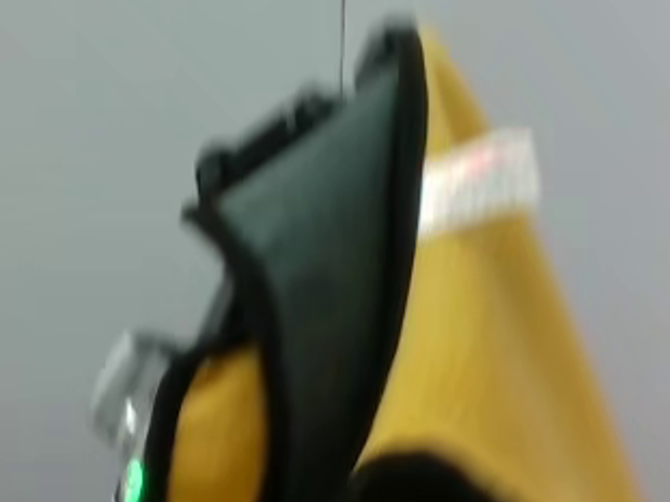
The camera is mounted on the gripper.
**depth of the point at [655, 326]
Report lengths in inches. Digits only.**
30.3

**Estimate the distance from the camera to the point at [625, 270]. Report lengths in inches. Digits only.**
30.3

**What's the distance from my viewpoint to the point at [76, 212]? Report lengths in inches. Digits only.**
28.4

